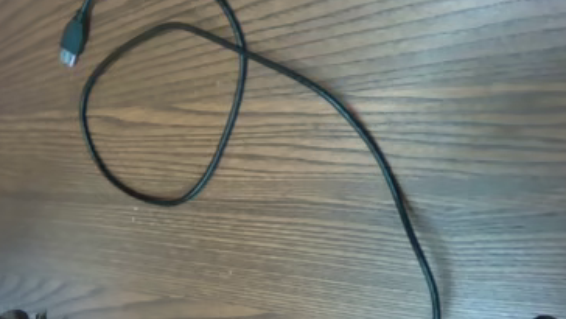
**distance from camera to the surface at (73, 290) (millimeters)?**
around 485 mm

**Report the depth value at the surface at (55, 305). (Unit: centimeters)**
around 50.5 cm

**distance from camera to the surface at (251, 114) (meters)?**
around 0.352 m

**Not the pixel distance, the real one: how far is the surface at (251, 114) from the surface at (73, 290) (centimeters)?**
around 27.2 cm

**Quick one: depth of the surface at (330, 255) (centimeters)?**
around 35.2 cm

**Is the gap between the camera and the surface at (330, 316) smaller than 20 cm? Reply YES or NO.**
NO

